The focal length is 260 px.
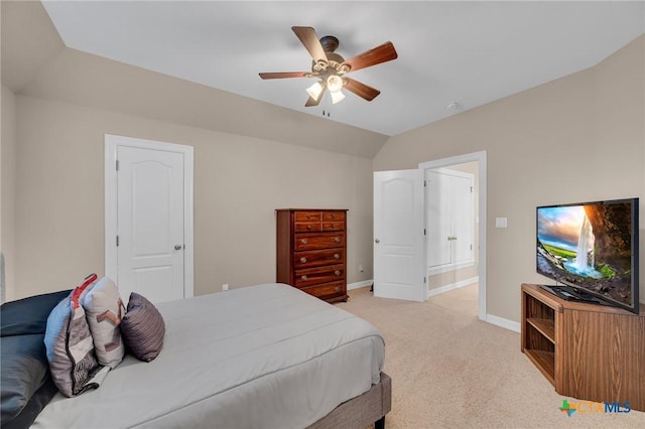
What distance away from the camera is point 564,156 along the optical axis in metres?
2.56

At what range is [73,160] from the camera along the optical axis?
8.51 ft

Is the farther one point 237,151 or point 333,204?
point 333,204

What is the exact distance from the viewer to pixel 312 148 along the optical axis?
426 cm

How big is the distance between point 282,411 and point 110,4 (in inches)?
103

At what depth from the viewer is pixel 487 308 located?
314 cm

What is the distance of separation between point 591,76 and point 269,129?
345 centimetres

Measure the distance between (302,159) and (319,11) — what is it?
8.15ft

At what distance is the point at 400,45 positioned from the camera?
211cm

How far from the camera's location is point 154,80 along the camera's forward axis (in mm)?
2592

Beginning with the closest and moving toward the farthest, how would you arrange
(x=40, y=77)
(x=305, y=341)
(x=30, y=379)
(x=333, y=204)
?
(x=30, y=379) < (x=305, y=341) < (x=40, y=77) < (x=333, y=204)

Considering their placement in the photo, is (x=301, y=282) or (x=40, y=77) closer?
(x=40, y=77)

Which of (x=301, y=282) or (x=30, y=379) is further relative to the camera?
(x=301, y=282)

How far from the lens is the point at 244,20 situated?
6.01 ft

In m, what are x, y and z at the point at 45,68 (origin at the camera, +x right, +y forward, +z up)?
(-2.38, 2.21, 1.25)

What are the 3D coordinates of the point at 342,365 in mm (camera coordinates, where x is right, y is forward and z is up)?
(101, 1330, -777)

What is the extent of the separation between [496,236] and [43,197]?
15.8ft

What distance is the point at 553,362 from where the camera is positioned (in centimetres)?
219

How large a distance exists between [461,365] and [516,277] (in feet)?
4.33

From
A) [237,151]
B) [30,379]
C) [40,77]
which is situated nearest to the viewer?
[30,379]

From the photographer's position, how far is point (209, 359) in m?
1.20

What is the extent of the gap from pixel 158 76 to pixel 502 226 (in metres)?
4.06

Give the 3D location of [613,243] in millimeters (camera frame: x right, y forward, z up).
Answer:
(1991, 1767, -197)
